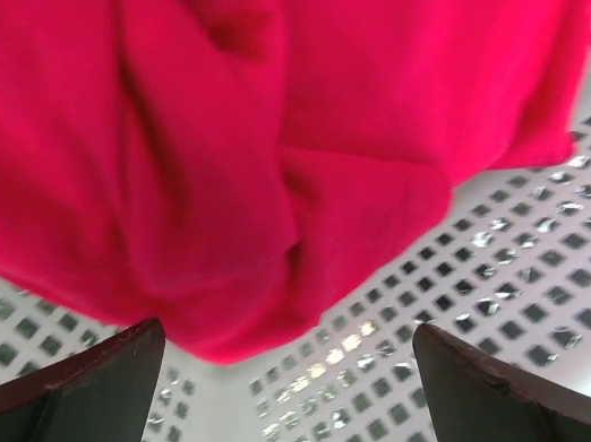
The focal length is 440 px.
Query: What is the lateral distance, with direction, from the gripper tips to the red cloth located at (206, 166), in inches?
Result: 0.8 inches to the left, roughly.
Query: From this vantage point, how far off is the red cloth, in inches?
Result: Around 4.2 inches.
